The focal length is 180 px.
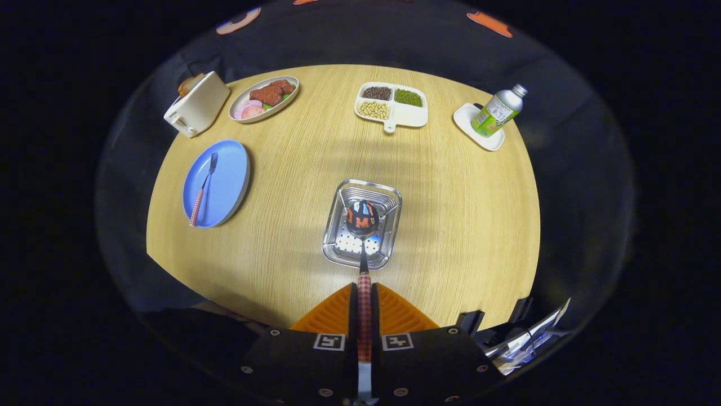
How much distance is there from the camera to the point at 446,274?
279mm

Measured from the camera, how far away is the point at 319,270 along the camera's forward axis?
27.9 cm

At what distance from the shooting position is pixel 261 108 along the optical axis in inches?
13.41

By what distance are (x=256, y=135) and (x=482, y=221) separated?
0.522 metres

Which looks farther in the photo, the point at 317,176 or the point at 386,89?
the point at 386,89

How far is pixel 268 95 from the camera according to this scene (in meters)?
0.334

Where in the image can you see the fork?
[201,192]

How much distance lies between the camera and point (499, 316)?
26.0cm

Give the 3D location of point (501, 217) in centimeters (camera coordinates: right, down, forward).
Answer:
(27.5, 1.6, 30.3)

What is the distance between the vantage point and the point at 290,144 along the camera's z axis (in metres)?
0.329

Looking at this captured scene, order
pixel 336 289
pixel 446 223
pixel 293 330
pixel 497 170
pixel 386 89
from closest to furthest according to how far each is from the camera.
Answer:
pixel 293 330, pixel 336 289, pixel 446 223, pixel 497 170, pixel 386 89

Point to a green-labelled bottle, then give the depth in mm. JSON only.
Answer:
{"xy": [498, 111], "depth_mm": 249}

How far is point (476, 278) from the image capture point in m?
0.278

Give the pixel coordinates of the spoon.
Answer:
[363, 248]

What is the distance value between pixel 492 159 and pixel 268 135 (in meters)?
0.502

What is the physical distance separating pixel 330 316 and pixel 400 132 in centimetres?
36.2

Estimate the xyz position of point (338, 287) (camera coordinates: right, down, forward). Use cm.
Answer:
(-4.5, 14.3, 27.4)

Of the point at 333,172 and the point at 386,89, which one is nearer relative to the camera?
the point at 333,172

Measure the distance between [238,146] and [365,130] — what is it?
0.273m

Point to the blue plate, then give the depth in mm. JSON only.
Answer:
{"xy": [228, 175], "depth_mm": 304}

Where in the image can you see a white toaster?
(194, 106)

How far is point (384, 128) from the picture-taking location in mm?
337

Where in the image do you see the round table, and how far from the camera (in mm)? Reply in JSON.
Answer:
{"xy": [450, 225], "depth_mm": 297}
